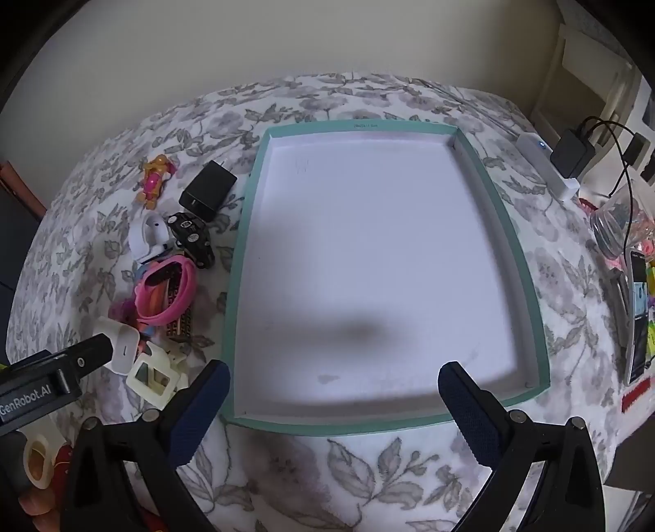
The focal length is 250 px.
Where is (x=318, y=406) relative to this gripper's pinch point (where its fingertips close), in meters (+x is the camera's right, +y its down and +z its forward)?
(-0.010, 0.046, 0.032)

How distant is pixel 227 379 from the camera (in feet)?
0.33

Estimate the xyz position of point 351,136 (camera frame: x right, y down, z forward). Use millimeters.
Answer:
(22, -176, 255)

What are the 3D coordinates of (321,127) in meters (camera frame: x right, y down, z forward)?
(-0.012, -0.184, 0.245)

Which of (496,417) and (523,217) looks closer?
(496,417)

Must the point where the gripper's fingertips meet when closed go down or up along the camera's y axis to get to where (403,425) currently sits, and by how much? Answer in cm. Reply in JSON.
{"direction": "down", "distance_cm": 4.4}

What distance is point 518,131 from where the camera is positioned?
282 millimetres

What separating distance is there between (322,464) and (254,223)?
202 millimetres

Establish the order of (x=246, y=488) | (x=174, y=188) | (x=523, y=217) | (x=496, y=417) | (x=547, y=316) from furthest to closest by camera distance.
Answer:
(x=174, y=188) > (x=523, y=217) > (x=547, y=316) > (x=246, y=488) > (x=496, y=417)

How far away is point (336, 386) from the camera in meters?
0.17

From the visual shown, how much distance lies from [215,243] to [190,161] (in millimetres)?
173

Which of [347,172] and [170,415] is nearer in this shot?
[170,415]

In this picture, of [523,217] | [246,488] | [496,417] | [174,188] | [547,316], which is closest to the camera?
[496,417]

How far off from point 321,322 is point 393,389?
7.1 centimetres

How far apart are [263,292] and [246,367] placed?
0.198 ft

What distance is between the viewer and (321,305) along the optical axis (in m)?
0.19

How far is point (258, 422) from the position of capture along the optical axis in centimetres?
14.1

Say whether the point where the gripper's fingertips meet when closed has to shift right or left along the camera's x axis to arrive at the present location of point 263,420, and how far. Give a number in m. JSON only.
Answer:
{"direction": "left", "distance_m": 0.049}

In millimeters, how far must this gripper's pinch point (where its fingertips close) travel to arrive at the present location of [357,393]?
52

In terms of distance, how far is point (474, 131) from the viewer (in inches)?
10.70

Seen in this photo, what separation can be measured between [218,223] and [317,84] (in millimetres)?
328

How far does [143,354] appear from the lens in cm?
16.1

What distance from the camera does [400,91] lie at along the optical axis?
1.048ft

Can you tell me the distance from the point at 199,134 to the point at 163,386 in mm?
362

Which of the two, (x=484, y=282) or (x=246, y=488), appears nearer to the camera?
(x=246, y=488)

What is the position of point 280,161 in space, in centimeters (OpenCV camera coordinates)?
(-5.8, -14.3, 25.5)

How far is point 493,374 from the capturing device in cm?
15.8
